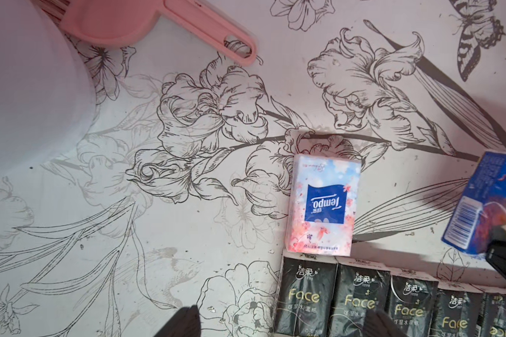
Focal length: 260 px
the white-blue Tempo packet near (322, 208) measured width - 5.3 centimetres
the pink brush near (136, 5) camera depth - 19.5 centimetres
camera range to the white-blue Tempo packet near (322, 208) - 20.3 centimetres
